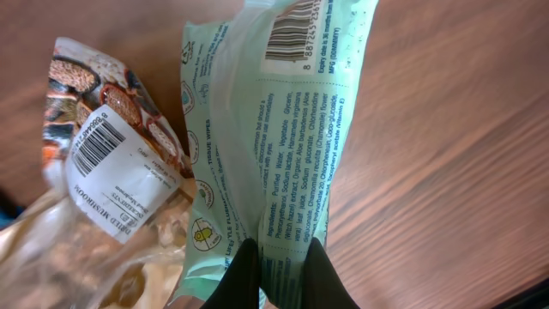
If I stand where the camera is, which way do I move my hand to go from the pale green packet at (271, 67) to the barcode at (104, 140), right or left?
Answer: Left
Which direction, right or left in the image, do you nudge the pale green packet at (271, 67) to move it farther from the barcode?
Answer: Right
Would a stick that only spans the distance from the camera to the pale green packet at (271, 67) be long enough to touch the barcode from the camera?
Answer: No
Reading the picture downward from its upper edge, which comes last, the pale green packet at (271, 67) or the barcode?
Answer: The barcode
A time-of-flight sensor at the camera times light round trips. Which gives the longer round trip: the pale green packet at (271, 67) or the barcode?
Answer: The barcode
